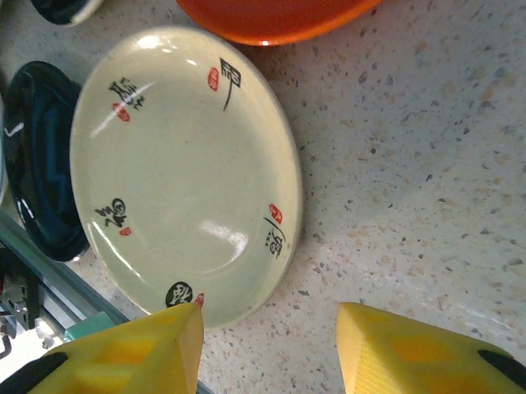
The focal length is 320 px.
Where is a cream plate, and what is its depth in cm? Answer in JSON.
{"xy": [185, 164], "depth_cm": 18.1}
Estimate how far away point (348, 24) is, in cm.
12.0
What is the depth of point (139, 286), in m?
0.19
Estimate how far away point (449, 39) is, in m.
0.10
